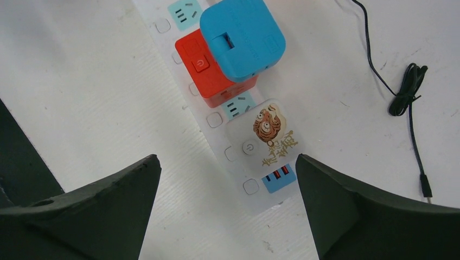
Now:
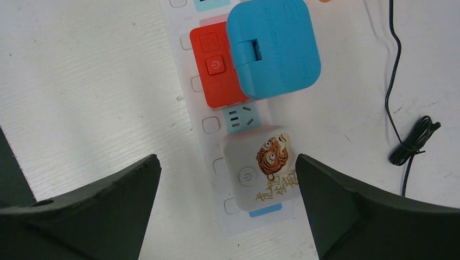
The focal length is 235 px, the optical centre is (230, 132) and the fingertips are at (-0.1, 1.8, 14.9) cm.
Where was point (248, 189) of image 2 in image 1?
[253, 157]
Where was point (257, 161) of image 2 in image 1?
[254, 132]
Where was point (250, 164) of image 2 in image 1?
[250, 137]
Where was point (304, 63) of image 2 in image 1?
[269, 40]
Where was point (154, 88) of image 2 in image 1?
[161, 104]
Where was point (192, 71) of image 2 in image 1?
[187, 78]
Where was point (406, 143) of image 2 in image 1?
[400, 94]
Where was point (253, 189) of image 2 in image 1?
[257, 157]
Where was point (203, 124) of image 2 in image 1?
[207, 121]
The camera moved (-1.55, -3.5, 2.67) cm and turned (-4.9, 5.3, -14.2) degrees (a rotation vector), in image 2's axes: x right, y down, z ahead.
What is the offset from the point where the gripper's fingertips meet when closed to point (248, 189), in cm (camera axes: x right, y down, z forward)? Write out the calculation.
Match in image 1: (253, 157)
Lens distortion: small
With the camera's turn undone = (253, 157) rotated by (4.9, -5.3, 14.2) degrees = (227, 139)
Disparity in y = 139 - 189 = -50 px
Pixels from centre = 139 - 132 = 7 px
Depth = (focal length · move down - pixels from centre · move ahead) / disparity = (235 · (-3.5) - 7 · 2.67) / (-50) = (-822.5 - 18.69) / (-50) = -841.19 / (-50) = 16.8 cm
Right of the camera = (x - centre x) · depth / focal length = (248 - 230) · 16.8 / 235 = 1.3 cm
Down from the camera = (y - centre y) · depth / focal length = (189 - 132) · 16.8 / 235 = 4.1 cm
From the fingertips = (right, down, depth) - fingertips = (1.3, 4.1, 16.8) - (-0.1, 1.8, 14.9) = (1.4, 2.3, 1.9) cm
Between the fingers? no
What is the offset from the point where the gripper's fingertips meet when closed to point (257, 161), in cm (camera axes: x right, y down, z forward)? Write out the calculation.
Match in image 1: (254, 132)
Lens distortion: small
With the camera's turn undone = (254, 132) rotated by (4.9, -5.3, 14.2) degrees = (234, 115)
Disparity in y = 115 - 161 = -46 px
Pixels from centre = 115 - 132 = -17 px
Depth = (focal length · move down - pixels from centre · move ahead) / disparity = (235 · (-3.5) - (-17) · 2.67) / (-46) = (-822.5 - (-45.39)) / (-46) = -777.11 / (-46) = 16.9 cm
Right of the camera = (x - centre x) · depth / focal length = (257 - 230) · 16.9 / 235 = 1.9 cm
Down from the camera = (y - centre y) · depth / focal length = (161 - 132) · 16.9 / 235 = 2.1 cm
From the fingertips = (right, down, depth) - fingertips = (1.9, 2.1, 16.9) - (-0.1, 1.8, 14.9) = (2.0, 0.3, 2.0) cm
Between the fingers? maybe
